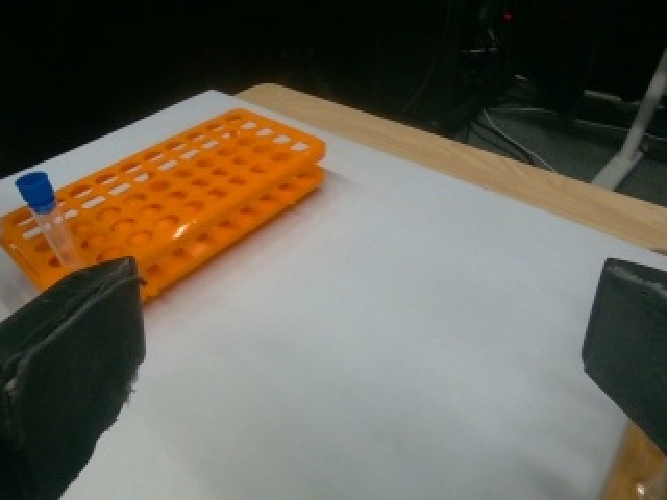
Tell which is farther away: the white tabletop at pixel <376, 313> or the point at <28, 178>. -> That would be the white tabletop at pixel <376, 313>.
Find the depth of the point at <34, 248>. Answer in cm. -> Roughly 29.7 centimetres from the viewpoint.
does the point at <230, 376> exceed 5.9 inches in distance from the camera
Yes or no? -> yes
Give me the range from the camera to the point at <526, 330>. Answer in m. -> I'd estimate 0.295 metres.
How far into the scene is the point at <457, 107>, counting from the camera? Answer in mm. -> The camera is 1730 millimetres from the point at <457, 107>.
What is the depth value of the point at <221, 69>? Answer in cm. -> 141.3 centimetres or so.
